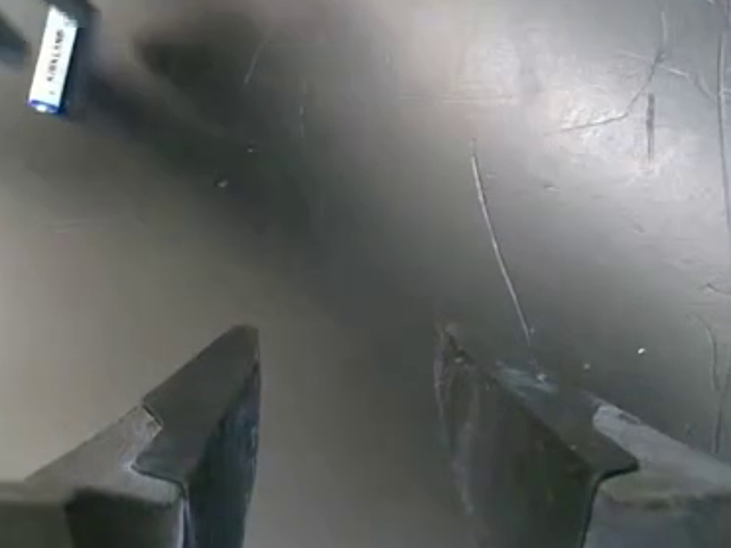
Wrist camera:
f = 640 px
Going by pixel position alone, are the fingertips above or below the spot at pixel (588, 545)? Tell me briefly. The fingertips appear above the spot at pixel (588, 545) in the photo.
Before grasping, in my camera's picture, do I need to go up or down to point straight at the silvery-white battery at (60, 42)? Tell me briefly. The gripper should go up.
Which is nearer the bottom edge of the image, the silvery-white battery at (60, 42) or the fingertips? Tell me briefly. The fingertips are closer to the bottom edge than the silvery-white battery at (60, 42).
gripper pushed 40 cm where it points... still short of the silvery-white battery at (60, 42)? no
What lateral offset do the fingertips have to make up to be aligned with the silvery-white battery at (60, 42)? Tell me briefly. That's 9.0 cm to the left.
